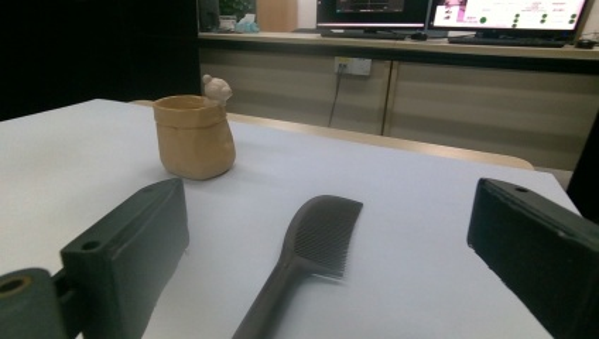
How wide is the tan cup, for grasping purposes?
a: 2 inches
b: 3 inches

b: 3 inches

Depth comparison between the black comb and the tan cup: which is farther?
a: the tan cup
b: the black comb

a: the tan cup

